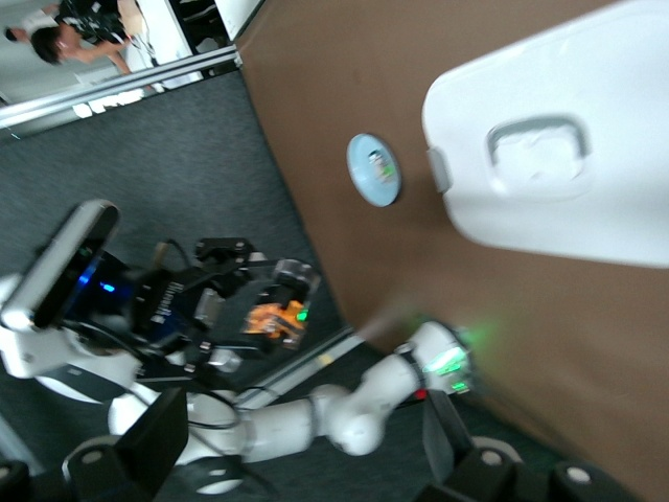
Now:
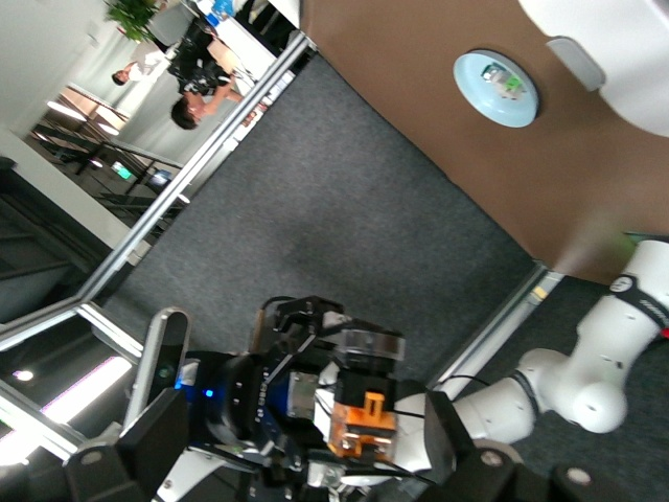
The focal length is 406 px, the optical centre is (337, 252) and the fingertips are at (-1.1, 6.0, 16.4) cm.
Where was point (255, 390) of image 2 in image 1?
[158, 297]
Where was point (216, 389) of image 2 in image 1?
[119, 286]
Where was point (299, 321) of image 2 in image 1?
[217, 256]
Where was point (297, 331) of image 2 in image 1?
[214, 262]
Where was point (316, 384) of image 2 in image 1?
[221, 305]
